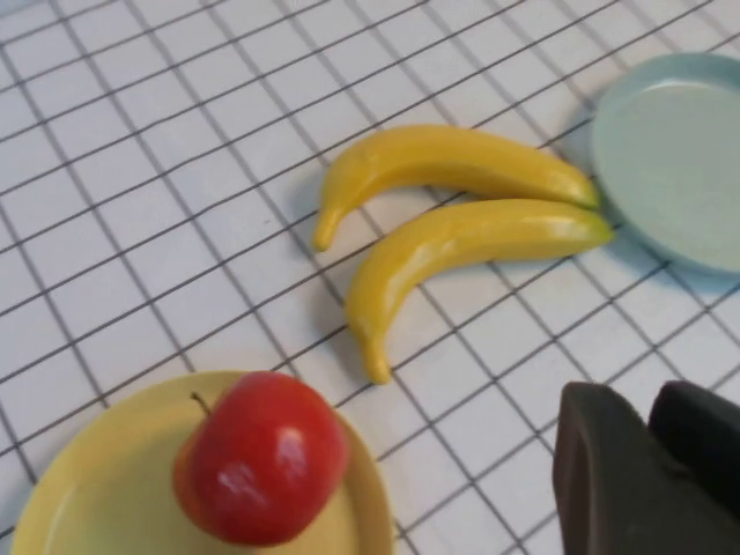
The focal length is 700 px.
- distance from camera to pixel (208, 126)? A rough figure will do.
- 486 millimeters or so.
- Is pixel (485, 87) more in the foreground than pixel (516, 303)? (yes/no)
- No
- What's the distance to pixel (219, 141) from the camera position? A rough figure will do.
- The camera is 481 millimeters from pixel (219, 141).
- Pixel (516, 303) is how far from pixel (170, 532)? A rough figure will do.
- I get 237 millimeters.
